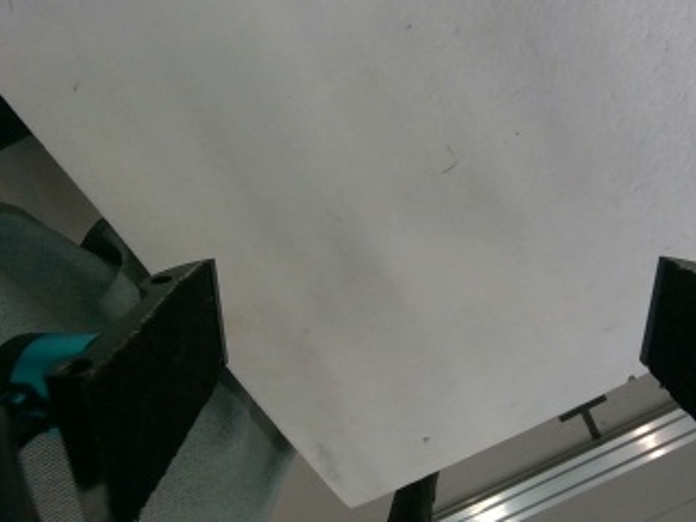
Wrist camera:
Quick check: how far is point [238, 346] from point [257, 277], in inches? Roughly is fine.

1 inch

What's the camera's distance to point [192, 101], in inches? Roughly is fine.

5 inches

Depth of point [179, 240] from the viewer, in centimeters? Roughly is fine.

15 centimeters

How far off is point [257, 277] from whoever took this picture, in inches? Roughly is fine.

6 inches

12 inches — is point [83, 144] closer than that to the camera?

yes

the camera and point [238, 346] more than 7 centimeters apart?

yes

